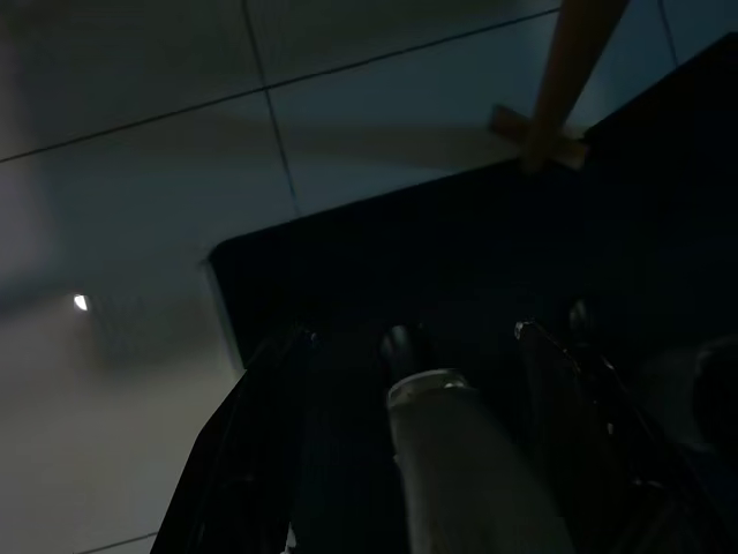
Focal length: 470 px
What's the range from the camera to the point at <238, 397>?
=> approx. 8.1 cm
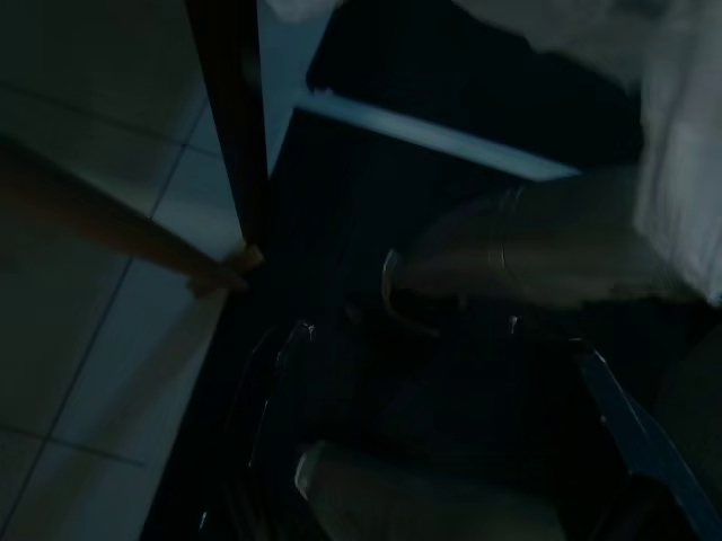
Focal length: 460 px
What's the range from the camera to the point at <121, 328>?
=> approx. 77.5 cm
